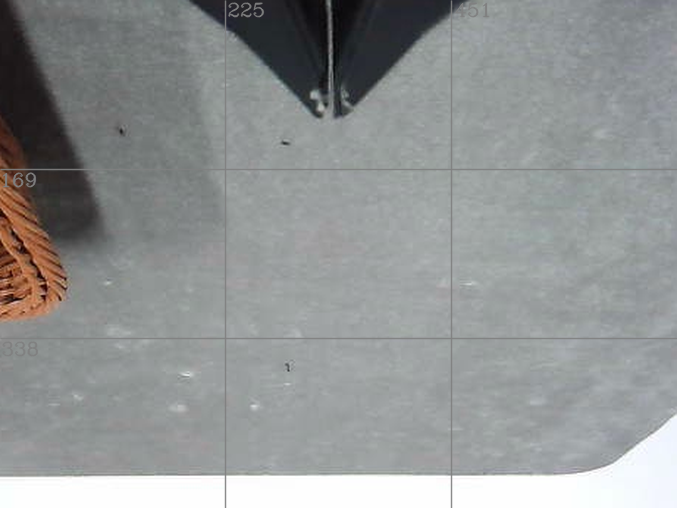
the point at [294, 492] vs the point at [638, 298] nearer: the point at [638, 298]
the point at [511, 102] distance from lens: 29 cm
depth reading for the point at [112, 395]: 54 cm
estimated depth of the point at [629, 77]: 28 cm
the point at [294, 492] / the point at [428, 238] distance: 45 cm
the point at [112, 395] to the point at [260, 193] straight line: 29 cm
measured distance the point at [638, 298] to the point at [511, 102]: 21 cm
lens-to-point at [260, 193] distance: 33 cm
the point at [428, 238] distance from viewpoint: 37 cm
